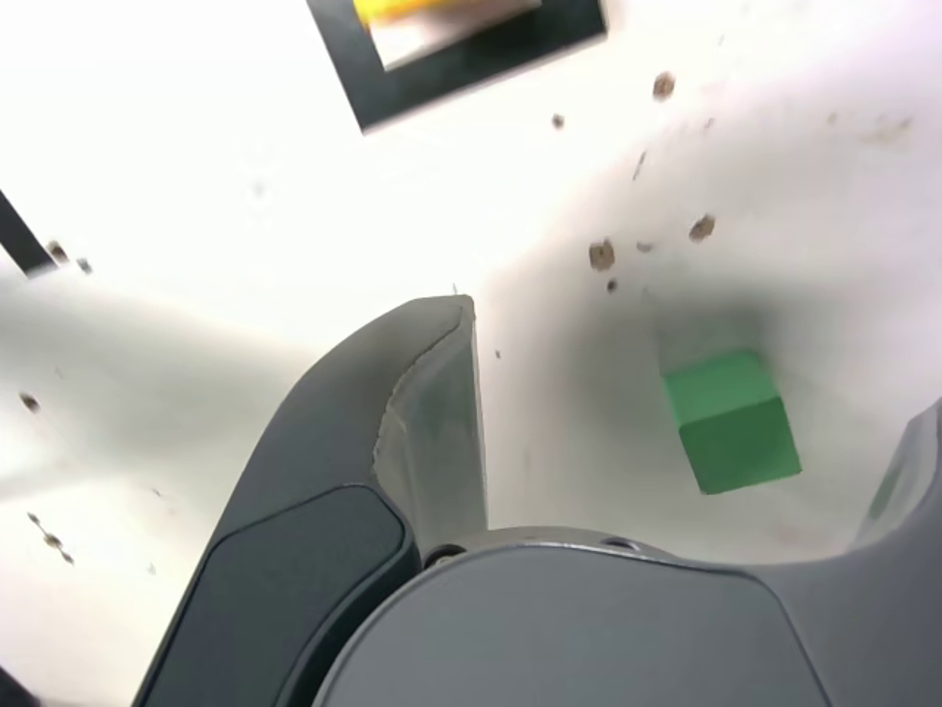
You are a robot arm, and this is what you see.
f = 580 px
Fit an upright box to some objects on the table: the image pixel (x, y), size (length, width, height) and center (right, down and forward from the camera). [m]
green cube: [729, 411], [0.039, 0.037, 0.043], [0.108, 0.027, 0.242] m

